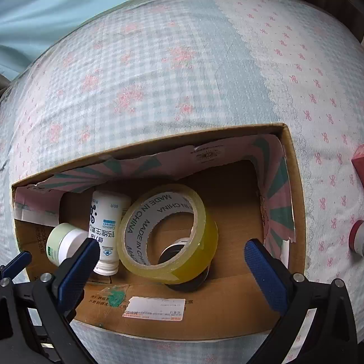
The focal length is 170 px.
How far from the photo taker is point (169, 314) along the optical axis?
5.23 inches

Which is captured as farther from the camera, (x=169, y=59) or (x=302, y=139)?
(x=169, y=59)

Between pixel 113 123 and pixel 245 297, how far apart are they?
0.28 metres

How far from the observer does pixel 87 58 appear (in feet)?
0.83

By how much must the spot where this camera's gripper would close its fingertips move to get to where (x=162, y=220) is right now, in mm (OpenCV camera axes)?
(-16, 3, 79)

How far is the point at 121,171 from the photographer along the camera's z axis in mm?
161

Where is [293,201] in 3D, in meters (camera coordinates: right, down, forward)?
(0.077, 0.012, 0.100)

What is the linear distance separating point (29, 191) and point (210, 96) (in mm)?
281

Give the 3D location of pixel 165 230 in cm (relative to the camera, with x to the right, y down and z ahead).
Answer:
(-1.9, 5.9, 20.5)

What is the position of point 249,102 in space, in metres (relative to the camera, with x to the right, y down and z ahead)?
(0.089, -0.104, 0.195)

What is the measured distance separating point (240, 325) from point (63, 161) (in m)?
0.33

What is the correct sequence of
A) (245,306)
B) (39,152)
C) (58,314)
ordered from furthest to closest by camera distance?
(39,152), (245,306), (58,314)

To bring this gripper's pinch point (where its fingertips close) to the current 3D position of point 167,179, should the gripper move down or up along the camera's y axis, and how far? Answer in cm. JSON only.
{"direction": "up", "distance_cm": 4.7}

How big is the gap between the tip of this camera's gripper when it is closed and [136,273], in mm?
48

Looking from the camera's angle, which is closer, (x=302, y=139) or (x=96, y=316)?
(x=96, y=316)

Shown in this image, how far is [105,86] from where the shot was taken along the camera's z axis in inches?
9.27

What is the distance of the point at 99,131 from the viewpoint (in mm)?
231

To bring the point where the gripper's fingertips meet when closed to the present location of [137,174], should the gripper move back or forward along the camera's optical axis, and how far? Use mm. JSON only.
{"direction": "forward", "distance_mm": 50}

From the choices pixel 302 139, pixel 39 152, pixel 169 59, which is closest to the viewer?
pixel 302 139

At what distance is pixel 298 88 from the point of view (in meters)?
0.18

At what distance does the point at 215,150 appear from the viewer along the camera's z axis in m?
0.14

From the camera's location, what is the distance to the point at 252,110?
19.4cm

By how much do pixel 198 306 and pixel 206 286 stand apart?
32 mm

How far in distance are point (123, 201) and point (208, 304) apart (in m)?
0.14

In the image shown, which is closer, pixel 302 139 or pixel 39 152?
pixel 302 139

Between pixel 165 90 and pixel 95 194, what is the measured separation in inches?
6.52

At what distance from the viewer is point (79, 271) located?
0.07 m
